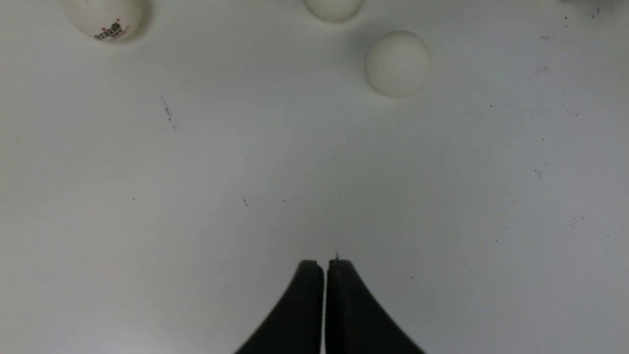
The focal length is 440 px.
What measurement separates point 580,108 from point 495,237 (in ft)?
0.409

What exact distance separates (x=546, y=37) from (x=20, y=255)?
0.374m

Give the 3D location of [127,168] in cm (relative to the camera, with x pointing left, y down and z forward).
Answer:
(10.7, -0.8, 25.3)

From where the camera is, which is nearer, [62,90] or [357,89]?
[62,90]

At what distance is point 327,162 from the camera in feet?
0.910

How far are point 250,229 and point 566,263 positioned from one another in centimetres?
20.7

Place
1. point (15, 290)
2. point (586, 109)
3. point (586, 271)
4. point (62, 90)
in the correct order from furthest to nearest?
point (586, 109)
point (586, 271)
point (62, 90)
point (15, 290)

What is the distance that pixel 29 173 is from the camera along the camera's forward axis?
0.242 meters

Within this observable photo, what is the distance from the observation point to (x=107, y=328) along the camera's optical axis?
23.1 centimetres

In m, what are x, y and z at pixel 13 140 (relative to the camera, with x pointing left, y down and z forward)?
(0.166, -0.023, 0.245)

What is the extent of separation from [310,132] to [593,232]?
0.668ft

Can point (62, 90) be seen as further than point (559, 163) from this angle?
No

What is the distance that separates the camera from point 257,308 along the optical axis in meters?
0.248

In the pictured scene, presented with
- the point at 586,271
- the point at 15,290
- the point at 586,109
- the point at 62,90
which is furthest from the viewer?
the point at 586,109

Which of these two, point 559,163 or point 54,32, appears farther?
point 559,163

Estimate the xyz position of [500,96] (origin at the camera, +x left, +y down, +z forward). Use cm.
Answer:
(-13.0, -6.1, 31.5)

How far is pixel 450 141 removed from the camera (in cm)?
29.8

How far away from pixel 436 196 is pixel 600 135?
5.53 inches

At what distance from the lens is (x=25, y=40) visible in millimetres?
260

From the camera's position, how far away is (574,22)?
346 mm

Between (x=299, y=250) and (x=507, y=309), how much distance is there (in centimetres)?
13.5

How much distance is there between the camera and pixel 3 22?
26.1cm

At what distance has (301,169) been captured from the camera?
0.895ft
